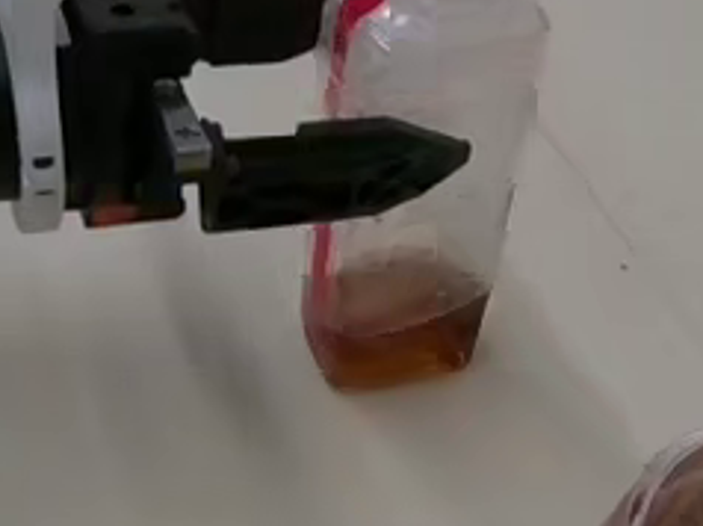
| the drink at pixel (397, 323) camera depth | 36.4 cm |
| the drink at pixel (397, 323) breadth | 5.8 cm |
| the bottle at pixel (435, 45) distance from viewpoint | 29.9 cm |
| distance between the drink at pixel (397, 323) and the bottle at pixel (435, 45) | 9.6 cm |
